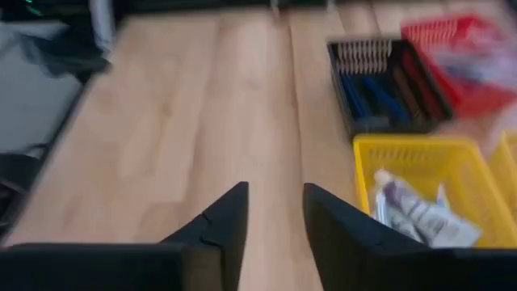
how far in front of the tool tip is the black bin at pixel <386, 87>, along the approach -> 10.8 inches
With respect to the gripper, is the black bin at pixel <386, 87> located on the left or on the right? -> right
